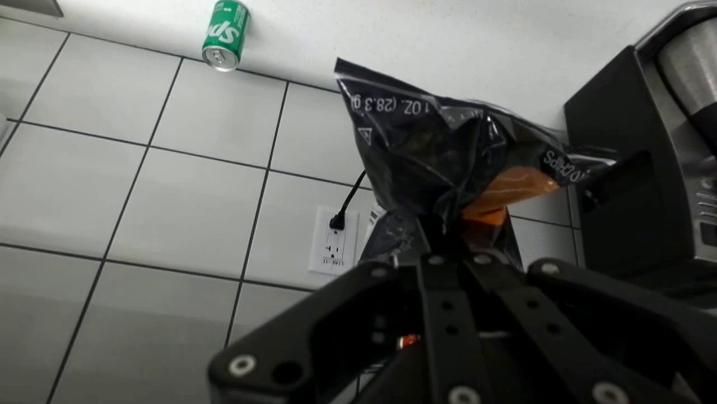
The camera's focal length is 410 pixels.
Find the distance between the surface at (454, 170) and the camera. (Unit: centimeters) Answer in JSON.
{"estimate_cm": 14.5}

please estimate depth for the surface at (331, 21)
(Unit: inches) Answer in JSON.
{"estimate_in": 26.5}

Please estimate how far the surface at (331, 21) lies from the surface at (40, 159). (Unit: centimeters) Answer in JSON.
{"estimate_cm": 51.7}

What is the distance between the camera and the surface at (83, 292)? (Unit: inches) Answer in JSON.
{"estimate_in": 23.1}

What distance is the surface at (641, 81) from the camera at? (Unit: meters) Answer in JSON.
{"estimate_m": 0.613}

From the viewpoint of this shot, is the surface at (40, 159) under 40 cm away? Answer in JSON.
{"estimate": false}

